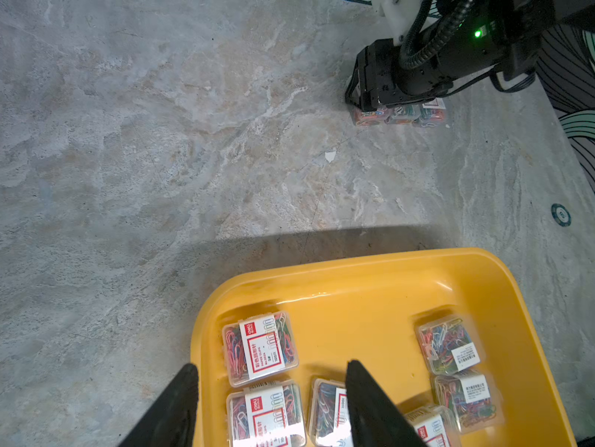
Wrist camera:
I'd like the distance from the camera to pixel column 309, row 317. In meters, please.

0.281 m

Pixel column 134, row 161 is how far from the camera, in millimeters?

268 mm

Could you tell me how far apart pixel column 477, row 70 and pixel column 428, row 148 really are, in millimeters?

207 mm

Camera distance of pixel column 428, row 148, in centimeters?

43.8 cm

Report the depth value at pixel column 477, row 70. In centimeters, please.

23.9 cm

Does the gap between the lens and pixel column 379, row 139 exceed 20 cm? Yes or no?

yes

